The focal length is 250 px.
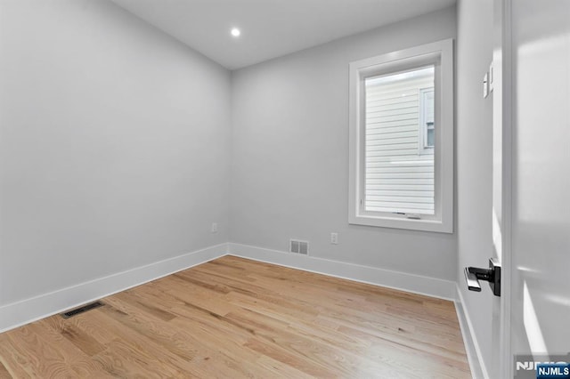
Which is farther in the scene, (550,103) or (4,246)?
(4,246)

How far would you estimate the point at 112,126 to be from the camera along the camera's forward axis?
7.83 ft

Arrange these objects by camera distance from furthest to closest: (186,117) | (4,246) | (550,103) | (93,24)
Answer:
(186,117) → (93,24) → (4,246) → (550,103)

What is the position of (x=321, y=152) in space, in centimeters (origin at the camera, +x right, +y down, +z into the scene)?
(43, -44, 300)

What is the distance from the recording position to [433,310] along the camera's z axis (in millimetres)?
2107

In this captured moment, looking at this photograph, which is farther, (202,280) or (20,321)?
(202,280)

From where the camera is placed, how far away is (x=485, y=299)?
3.96 ft

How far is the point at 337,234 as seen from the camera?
2.88 meters

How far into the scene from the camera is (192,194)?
3.19 metres

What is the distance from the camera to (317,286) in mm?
2588

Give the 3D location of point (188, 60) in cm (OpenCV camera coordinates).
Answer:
(-119, -158, 310)

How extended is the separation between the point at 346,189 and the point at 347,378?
183 cm

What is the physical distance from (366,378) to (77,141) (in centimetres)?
275

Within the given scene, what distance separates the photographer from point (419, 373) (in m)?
1.40

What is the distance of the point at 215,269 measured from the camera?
307 cm

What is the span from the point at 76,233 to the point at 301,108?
261 centimetres

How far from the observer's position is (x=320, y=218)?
9.87ft

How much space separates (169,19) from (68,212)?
82.7 inches

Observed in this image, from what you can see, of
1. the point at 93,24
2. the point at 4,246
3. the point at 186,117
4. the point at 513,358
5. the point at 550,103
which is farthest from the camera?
the point at 186,117

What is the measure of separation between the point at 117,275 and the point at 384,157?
9.70 feet

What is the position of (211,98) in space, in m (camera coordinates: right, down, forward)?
(-1.00, -1.24, 3.41)

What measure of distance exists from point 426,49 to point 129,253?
3.54m

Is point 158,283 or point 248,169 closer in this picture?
point 158,283
